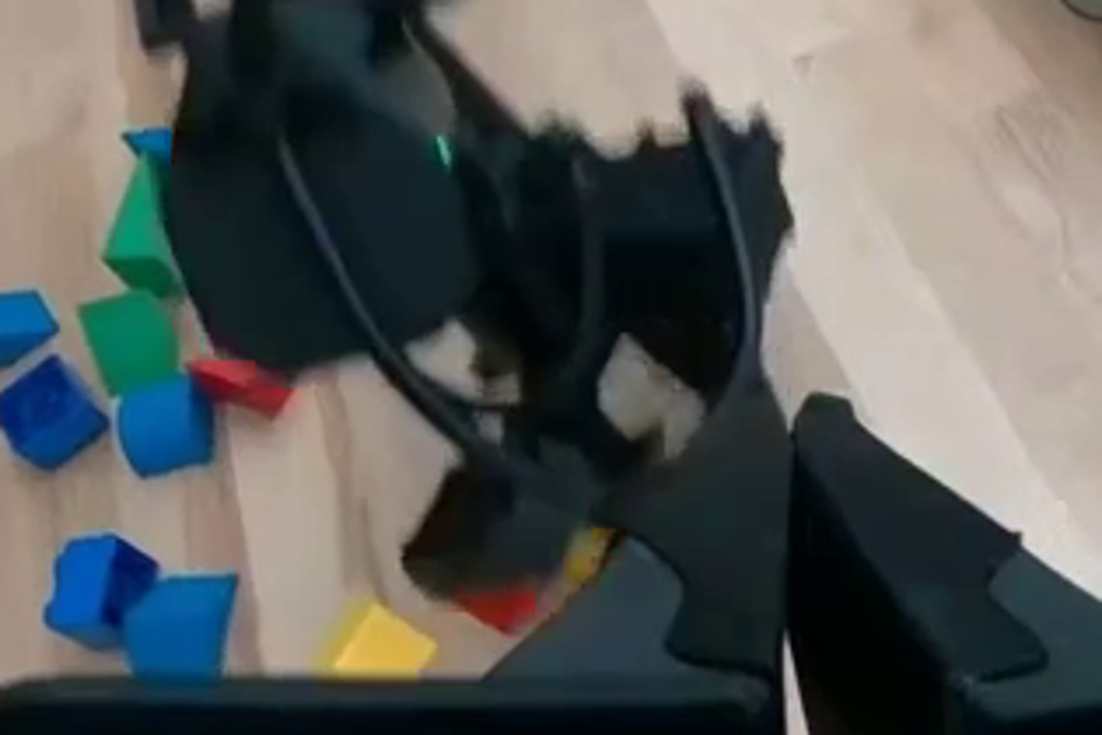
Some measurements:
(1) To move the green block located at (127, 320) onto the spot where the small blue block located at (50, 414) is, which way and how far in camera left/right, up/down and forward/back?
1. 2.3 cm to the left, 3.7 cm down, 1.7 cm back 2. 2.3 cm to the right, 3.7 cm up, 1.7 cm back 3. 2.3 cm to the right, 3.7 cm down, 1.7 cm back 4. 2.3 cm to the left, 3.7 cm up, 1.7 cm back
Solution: 1
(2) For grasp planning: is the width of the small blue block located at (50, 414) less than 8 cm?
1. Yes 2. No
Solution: 1
